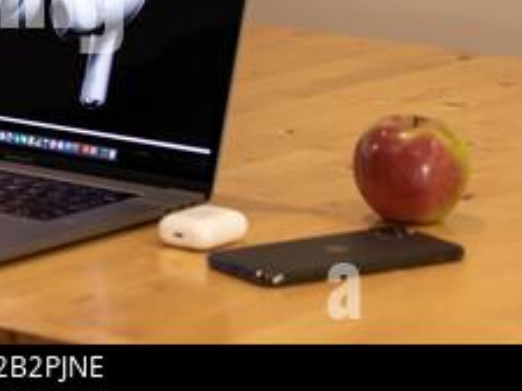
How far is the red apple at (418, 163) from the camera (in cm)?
170.7
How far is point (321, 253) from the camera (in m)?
1.623
